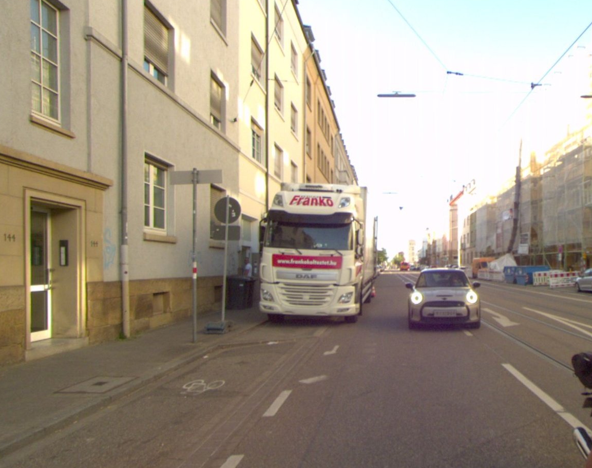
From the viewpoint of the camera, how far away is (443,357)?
7.85 meters

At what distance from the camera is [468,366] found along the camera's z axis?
700cm

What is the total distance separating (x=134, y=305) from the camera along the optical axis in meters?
10.6

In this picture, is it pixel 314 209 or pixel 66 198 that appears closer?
pixel 66 198

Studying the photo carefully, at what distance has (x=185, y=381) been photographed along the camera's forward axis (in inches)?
283

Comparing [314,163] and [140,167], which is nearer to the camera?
[140,167]

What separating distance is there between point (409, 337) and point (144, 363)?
5.31 m

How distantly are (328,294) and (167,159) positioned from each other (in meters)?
4.94

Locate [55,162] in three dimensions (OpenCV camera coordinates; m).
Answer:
(-3.60, -1.09, 8.76)

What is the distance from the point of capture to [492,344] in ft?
28.1

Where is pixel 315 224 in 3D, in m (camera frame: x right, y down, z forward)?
(0.64, -0.20, 11.78)

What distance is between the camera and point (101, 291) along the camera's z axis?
9585 mm

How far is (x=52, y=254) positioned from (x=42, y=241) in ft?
0.83

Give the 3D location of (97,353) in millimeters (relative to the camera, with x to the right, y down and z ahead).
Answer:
(-3265, 2134, 9151)

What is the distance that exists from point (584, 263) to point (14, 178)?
32041 millimetres

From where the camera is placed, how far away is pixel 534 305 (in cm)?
1660

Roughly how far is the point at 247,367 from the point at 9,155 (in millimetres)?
4496

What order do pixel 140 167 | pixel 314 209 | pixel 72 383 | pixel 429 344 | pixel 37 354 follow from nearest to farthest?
pixel 72 383, pixel 37 354, pixel 429 344, pixel 140 167, pixel 314 209

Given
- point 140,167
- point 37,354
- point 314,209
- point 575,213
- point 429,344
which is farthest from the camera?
point 575,213

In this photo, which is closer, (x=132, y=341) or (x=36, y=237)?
(x=36, y=237)

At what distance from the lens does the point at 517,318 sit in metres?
12.7

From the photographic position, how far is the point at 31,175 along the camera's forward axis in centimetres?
801

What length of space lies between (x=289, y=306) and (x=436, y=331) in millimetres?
3660
